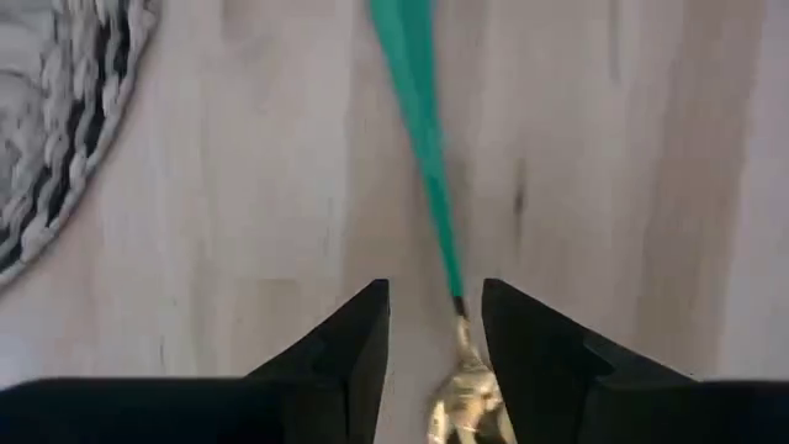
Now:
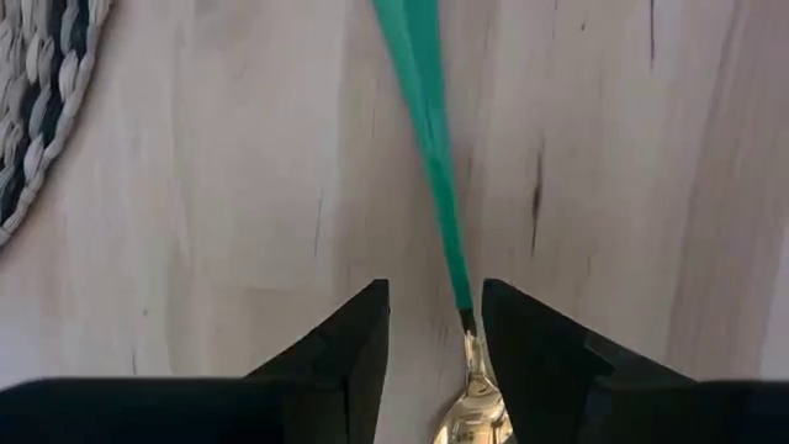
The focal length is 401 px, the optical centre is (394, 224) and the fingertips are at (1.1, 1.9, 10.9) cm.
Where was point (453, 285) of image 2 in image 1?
[448, 275]
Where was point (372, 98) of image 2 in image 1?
[374, 117]
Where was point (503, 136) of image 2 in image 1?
[489, 147]
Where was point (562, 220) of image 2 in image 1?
[542, 219]
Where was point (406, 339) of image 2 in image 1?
[405, 325]
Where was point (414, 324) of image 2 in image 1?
[413, 312]
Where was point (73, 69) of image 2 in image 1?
[114, 90]
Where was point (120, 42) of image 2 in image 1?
[155, 67]
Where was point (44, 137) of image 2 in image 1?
[88, 147]
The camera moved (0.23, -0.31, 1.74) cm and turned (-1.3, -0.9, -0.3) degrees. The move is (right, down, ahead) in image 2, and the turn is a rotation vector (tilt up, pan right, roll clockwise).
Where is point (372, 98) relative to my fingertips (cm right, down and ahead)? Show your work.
Match in image 1: (374, 117)
Lens distortion: small, but the point shifts too little to triangulate reliably
Depth by eye ≈ 11.7 cm
Right of the camera = (x - centre x) × depth / focal length = (372 - 394) × 11.7 / 401 = -0.6 cm
Down from the camera = (y - centre y) × depth / focal length = (98 - 224) × 11.7 / 401 = -3.7 cm
From the fingertips = (right, down, depth) - fingertips = (-0.6, -3.7, 11.7) - (1.1, 1.9, 10.9) = (-1.7, -5.6, 0.8) cm
Between the fingers? no
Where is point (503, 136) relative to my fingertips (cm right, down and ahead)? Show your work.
Match in image 1: (489, 147)
Lens distortion: small
Corrected for the turn = (489, 147) rotated by (1.3, 0.9, 0.3) degrees = (497, 138)
Parallax in x = 497 - 503 = -6 px, too small to triangulate
Depth by eye ≈ 11.7 cm
Right of the camera = (x - centre x) × depth / focal length = (503 - 394) × 11.7 / 401 = 3.2 cm
Down from the camera = (y - centre y) × depth / focal length = (136 - 224) × 11.7 / 401 = -2.6 cm
From the fingertips = (right, down, depth) - fingertips = (3.2, -2.6, 11.7) - (1.1, 1.9, 10.9) = (2.1, -4.5, 0.8) cm
Between the fingers? no
